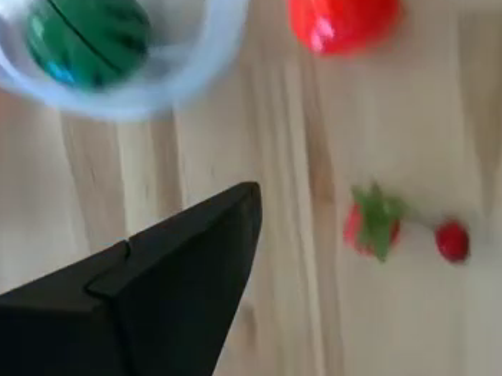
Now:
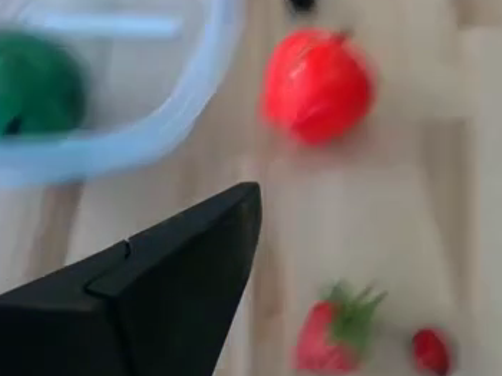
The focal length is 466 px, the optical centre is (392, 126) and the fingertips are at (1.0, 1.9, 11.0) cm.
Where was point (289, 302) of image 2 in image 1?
[337, 195]
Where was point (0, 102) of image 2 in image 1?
[79, 61]
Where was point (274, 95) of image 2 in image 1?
[298, 16]
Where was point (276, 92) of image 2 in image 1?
[298, 14]
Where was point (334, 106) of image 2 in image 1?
[357, 25]
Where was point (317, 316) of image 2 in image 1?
[354, 216]
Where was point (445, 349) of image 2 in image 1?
[464, 239]
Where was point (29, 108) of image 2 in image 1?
[101, 59]
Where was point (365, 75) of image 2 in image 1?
out of view
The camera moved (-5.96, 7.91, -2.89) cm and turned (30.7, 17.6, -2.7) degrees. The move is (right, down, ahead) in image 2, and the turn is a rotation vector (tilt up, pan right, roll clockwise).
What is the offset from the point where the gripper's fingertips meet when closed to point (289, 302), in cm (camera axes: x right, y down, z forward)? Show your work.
In image 1: (337, 195)
Lens distortion: small
With the camera's turn undone = (337, 195) rotated by (-30.7, -17.6, 2.7) degrees = (124, 526)
Disparity in y = 526 - 302 = 224 px
Pixels from centre = 526 - 126 = 400 px
Depth = (focal length * move down - pixels from centre * move ahead) / disparity = (466 * 7.91 - 400 * (-2.89)) / 224 = (3686.06 - (-1156)) / 224 = 4842.06 / 224 = 21.6 cm
Right of the camera = (x - centre x) * depth / focal length = (289 - 392) * 21.6 / 466 = -4.8 cm
Down from the camera = (y - centre y) * depth / focal length = (302 - 126) * 21.6 / 466 = 8.2 cm
Offset = (right, down, depth) - fingertips = (-4.8, 8.2, 21.6) - (1.0, 1.9, 11.0) = (-5.8, 6.3, 10.6) cm
If I closed now, would that point be between the fingertips? no
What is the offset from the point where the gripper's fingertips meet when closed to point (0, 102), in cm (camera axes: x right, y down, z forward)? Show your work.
In image 1: (79, 61)
Lens distortion: small
With the camera's turn undone = (79, 61) rotated by (-30.7, -17.6, 2.7) degrees = (-236, 320)
Disparity in x = -236 - 0 = -236 px
Pixels from centre = -236 - 392 = -628 px
Depth = (focal length * move right - pixels from centre * move ahead) / disparity = (466 * (-5.96) - (-628) * (-2.89)) / (-236) = (-2777.36 - 1814.92) / (-236) = -4592.28 / (-236) = 19.5 cm
Right of the camera ≈ -16.7 cm
Down from the camera ≈ -1.0 cm
Offset = (right, down, depth) - fingertips = (-16.7, -1.0, 19.5) - (1.0, 1.9, 11.0) = (-17.7, -2.9, 8.5) cm
If I closed now, would that point be between the fingertips? no
